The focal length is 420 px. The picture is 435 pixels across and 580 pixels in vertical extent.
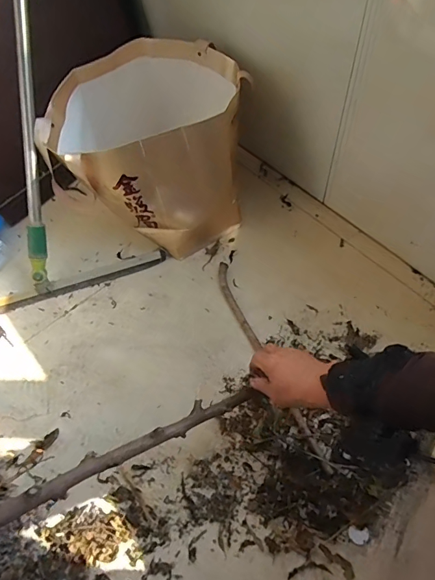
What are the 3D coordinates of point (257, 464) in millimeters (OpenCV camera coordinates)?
(62, 273, 661)

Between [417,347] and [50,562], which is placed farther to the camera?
[417,347]

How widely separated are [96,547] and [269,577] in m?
0.250

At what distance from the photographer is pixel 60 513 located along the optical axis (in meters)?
0.643

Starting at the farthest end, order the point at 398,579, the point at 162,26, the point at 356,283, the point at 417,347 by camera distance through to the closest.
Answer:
the point at 162,26, the point at 356,283, the point at 417,347, the point at 398,579

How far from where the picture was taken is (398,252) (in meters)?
0.844

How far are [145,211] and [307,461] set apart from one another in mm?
520

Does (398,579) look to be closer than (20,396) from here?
Yes

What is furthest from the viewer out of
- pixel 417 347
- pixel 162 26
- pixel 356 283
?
pixel 162 26

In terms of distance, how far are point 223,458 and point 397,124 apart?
0.608 meters

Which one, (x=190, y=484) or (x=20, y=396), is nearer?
(x=190, y=484)

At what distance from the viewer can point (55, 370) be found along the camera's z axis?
2.533 feet

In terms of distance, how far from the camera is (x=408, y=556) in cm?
58.8

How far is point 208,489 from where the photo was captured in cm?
64.7

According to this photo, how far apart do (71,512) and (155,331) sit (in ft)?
1.060

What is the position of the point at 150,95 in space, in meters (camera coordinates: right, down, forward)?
(-0.141, -0.410, 0.889)

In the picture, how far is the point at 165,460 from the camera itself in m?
0.673

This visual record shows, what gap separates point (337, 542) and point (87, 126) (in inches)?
34.21

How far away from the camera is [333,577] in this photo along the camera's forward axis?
1.901ft

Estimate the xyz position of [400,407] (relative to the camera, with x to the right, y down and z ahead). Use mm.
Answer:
(176, 113, 407)

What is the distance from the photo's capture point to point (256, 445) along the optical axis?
674 mm

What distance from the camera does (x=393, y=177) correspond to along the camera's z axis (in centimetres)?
74.9

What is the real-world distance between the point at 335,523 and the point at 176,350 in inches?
14.72
